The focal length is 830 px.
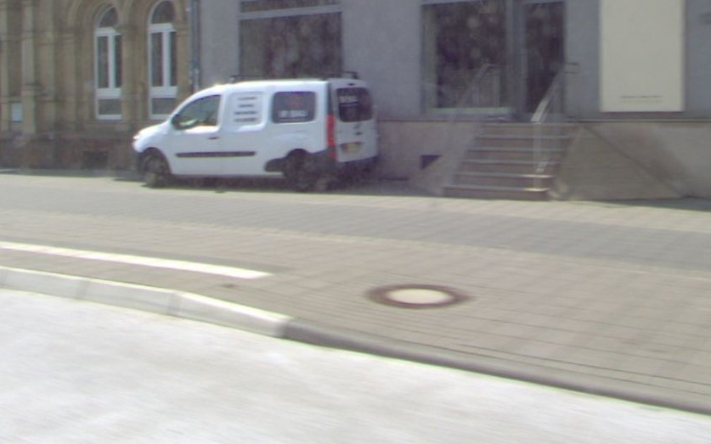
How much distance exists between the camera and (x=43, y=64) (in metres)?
20.0

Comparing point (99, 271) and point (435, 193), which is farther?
point (435, 193)

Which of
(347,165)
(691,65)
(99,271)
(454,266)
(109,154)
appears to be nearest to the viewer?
(99,271)

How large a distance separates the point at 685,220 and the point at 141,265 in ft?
21.4

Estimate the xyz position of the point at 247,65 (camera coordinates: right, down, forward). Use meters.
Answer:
(-2.21, -3.10, 17.15)

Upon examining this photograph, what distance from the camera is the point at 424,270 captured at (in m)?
7.05

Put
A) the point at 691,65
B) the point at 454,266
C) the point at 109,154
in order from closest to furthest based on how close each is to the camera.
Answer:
the point at 454,266 < the point at 691,65 < the point at 109,154

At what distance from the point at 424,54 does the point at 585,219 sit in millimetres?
5530

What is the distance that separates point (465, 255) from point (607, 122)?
19.3ft

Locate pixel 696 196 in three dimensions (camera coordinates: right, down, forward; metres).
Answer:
(5.07, -0.36, 12.11)

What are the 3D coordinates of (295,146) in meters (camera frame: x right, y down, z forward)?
(-0.96, -1.18, 13.50)

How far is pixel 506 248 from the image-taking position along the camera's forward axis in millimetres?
8249

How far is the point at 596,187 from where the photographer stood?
1188cm

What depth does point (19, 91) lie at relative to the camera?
20779 mm

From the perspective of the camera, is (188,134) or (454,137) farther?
(188,134)

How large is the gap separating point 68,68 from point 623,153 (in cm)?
1337

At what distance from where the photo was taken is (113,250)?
804 centimetres

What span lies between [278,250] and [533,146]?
6122 mm

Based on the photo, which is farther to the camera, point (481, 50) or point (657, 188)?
point (481, 50)

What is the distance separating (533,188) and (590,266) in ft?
14.9

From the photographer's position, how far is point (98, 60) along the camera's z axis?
19945 millimetres

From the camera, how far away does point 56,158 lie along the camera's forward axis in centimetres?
1978

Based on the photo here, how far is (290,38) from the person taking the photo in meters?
19.6
